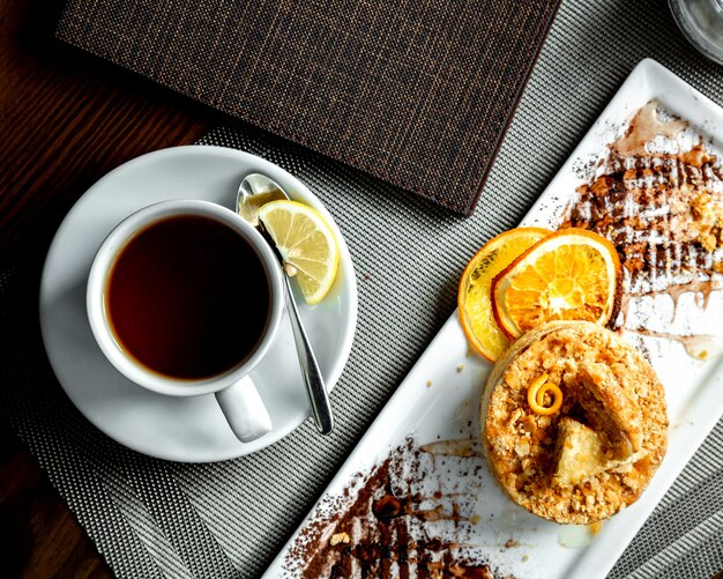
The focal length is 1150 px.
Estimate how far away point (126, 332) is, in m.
0.520
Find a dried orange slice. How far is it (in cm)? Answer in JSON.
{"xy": [483, 284], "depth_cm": 57.6}
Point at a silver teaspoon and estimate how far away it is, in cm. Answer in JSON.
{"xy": [307, 361], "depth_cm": 52.9}
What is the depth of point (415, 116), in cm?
57.4
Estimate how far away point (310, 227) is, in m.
0.529
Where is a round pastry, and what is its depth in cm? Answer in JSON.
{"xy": [573, 423], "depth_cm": 53.8}
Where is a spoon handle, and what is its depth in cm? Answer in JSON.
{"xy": [310, 369], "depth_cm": 52.9}
